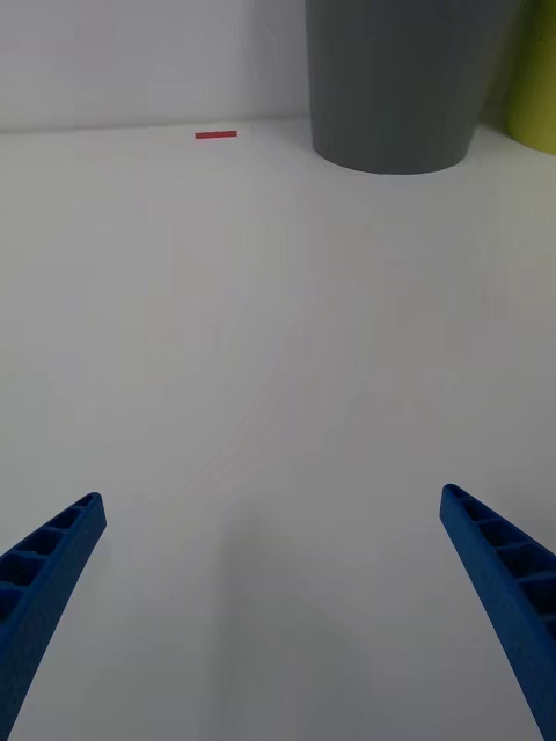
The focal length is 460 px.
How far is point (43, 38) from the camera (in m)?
0.447
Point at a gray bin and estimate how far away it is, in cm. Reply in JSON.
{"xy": [401, 82], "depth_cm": 35.9}
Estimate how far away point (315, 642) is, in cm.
15.2
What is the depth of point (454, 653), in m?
0.149
